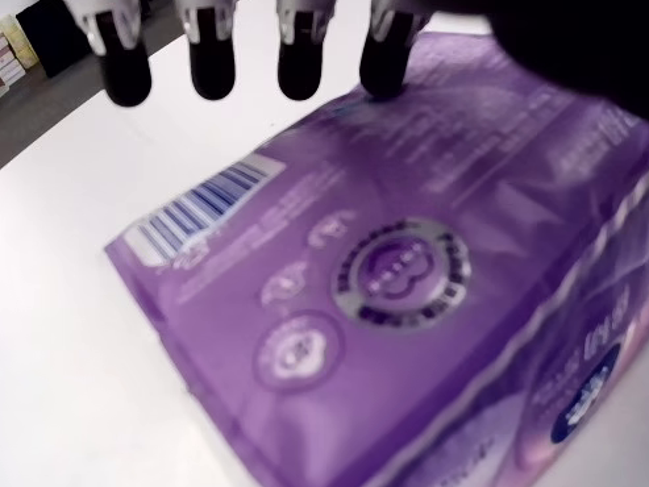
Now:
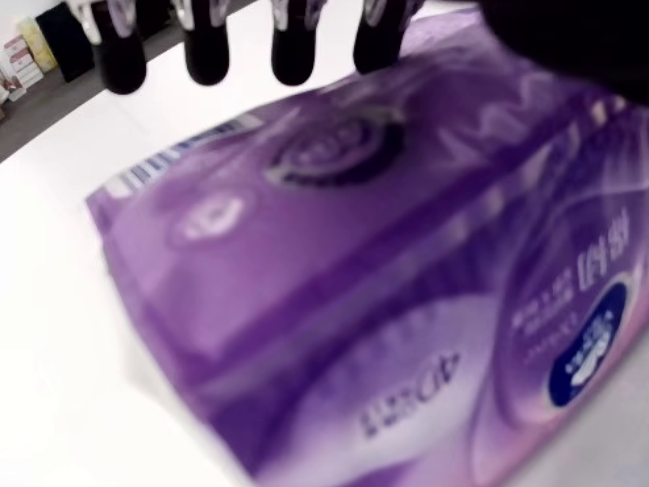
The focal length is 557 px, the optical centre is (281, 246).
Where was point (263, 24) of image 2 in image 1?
[252, 25]
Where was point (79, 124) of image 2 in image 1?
[73, 133]
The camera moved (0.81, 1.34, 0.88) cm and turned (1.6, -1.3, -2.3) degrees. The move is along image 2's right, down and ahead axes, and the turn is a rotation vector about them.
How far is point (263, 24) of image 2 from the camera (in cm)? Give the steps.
Match in image 1: (252, 25)
Lens distortion: too large to triangulate
Estimated depth: about 48.2 cm
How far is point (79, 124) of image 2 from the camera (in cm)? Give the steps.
Match in image 1: (73, 133)
Lens distortion: too large to triangulate
Estimated depth: about 45.9 cm
